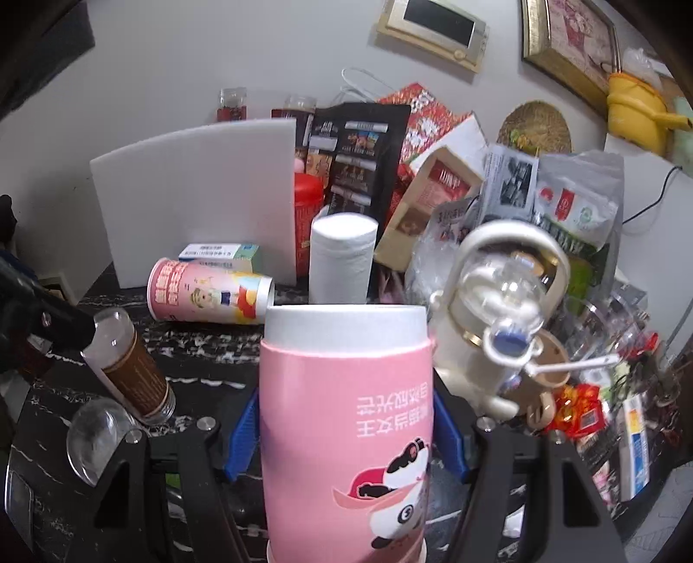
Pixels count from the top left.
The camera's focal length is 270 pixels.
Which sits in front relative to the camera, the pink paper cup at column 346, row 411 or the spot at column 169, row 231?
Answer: the pink paper cup at column 346, row 411
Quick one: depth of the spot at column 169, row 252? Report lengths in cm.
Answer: 36.9 centimetres
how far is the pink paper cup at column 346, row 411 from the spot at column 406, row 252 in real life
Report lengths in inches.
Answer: 12.8 inches
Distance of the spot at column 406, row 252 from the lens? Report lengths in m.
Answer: 0.369 metres
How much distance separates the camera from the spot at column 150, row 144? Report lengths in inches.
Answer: 9.8 inches
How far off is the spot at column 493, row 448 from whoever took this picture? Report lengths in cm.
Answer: 6.1 centimetres
